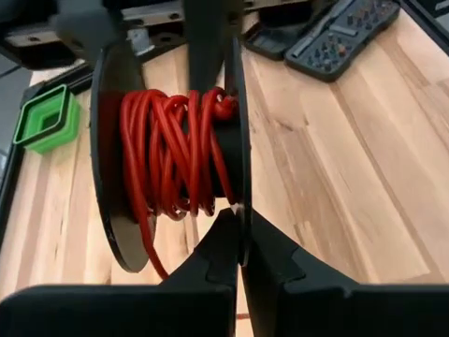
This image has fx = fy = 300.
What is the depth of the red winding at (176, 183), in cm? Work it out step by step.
Actual size ≈ 3.3 cm
Opposite edges: (126, 185), (229, 181)
Apparent size = √((229 - 126)² + (185 - 181)²) = 103 px
Depth = focal length × actual size / apparent size = 300 × 3.3 / 103 = 9.6 cm
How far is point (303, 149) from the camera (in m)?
0.39
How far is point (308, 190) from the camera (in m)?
0.36
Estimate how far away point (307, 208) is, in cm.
35.4
